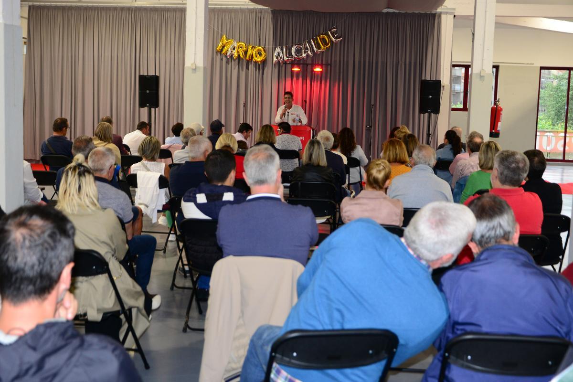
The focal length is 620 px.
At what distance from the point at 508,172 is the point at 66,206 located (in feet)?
8.68

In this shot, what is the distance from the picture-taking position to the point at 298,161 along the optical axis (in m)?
8.27

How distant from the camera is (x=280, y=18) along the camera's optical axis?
44.1ft

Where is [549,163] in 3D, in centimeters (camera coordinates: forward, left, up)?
(1755, -740, 78)

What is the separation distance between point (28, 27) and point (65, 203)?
1229 centimetres

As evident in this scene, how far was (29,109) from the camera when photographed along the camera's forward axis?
14203 millimetres

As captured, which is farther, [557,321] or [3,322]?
[557,321]

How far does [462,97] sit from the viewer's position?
16859mm

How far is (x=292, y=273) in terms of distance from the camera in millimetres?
2807

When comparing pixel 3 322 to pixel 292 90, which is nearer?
pixel 3 322

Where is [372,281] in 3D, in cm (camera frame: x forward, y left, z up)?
(202, -28, -29)

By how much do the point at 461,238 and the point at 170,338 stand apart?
236cm

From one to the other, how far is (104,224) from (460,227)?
6.22 ft

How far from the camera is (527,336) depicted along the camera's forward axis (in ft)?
6.48

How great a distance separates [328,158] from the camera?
6883 millimetres

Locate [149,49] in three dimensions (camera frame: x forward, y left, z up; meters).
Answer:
(13.77, 3.02, 3.11)

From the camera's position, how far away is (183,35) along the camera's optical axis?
1362 cm

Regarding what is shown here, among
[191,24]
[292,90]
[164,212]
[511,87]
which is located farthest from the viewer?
[511,87]

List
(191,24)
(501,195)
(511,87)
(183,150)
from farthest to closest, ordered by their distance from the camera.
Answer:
(511,87)
(191,24)
(183,150)
(501,195)

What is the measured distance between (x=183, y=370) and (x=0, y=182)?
6.80ft

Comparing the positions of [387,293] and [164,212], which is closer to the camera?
[387,293]

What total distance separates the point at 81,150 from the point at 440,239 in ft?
14.1

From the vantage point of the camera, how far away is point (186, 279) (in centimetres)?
526
